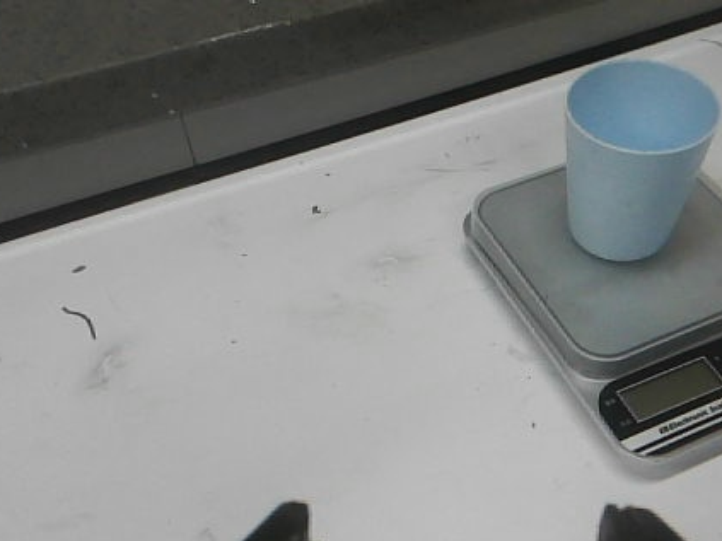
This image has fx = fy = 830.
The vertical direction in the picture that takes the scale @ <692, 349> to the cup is up.
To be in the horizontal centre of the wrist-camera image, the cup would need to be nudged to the left.
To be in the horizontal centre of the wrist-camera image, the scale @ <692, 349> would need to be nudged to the left.
